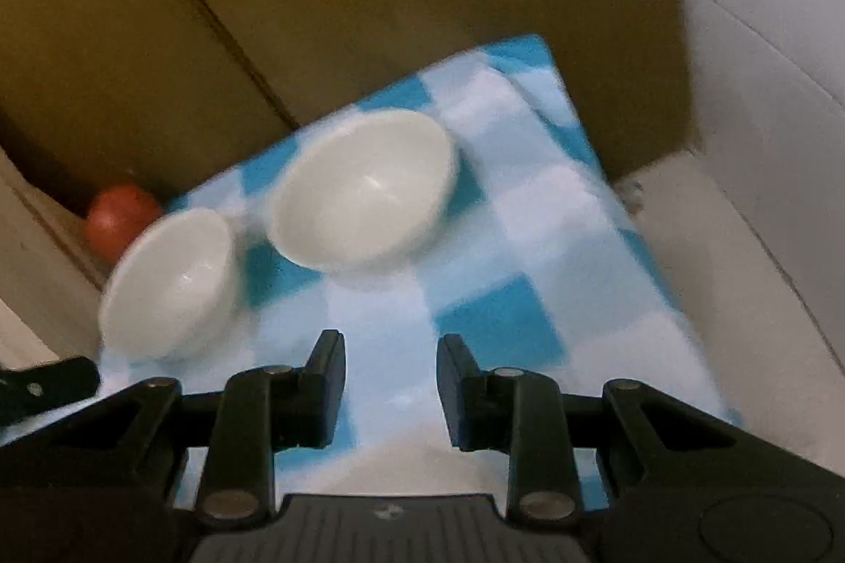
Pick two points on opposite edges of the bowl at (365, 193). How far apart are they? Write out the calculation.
Physical size: about 11.6 cm
Edges: (273, 245), (453, 143)
Apparent size = sqrt((453 - 273)^2 + (245 - 143)^2) = 207 px
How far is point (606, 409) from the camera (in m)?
0.084
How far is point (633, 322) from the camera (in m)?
0.232
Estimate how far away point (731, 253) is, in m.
0.501
